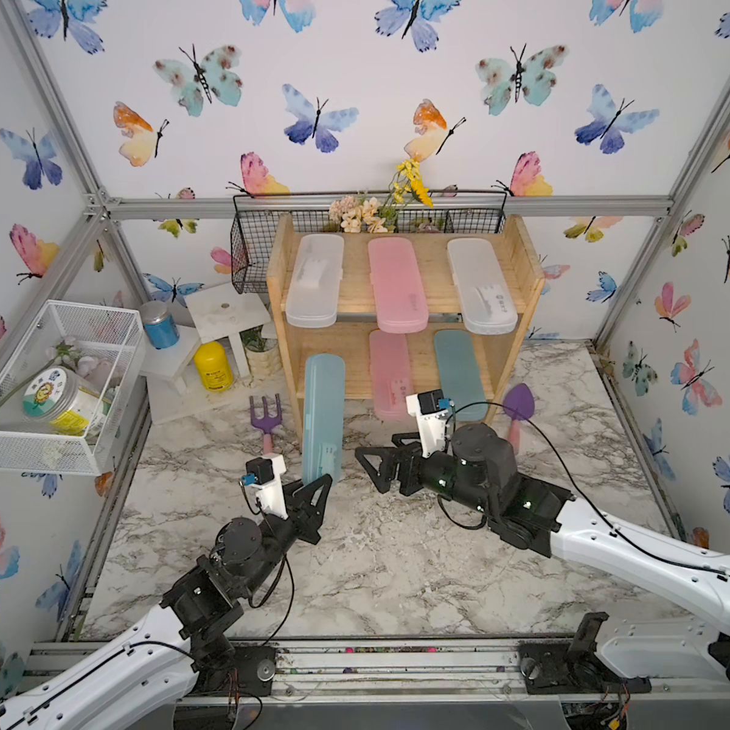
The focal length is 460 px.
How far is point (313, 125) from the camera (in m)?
0.87
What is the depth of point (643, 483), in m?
0.98
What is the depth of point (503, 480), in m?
0.56
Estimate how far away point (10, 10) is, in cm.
69.6
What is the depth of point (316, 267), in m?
0.72
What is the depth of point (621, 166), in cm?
90.4
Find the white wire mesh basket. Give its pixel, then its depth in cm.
(64, 405), 63.7 cm
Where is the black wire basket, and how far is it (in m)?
(253, 218), 0.954 m
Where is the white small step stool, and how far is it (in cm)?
(206, 362), 103.8 cm
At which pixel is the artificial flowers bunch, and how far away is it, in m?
(359, 213), 0.829 m
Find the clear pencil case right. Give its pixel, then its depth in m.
(485, 300), 0.671 m
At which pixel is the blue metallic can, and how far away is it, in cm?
(160, 327), 97.4 cm
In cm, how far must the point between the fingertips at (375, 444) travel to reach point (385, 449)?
9.7
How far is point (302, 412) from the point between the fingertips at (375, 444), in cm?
12.6
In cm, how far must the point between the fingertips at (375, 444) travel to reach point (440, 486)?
13.7
